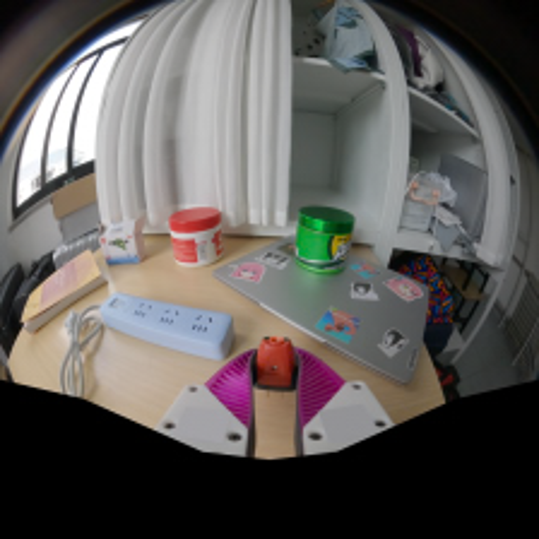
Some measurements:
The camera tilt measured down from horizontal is 31°.
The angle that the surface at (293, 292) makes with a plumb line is 88°.
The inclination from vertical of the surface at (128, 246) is 4°.
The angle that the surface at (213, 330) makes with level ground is 4°.
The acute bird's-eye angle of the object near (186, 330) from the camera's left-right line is 7°.
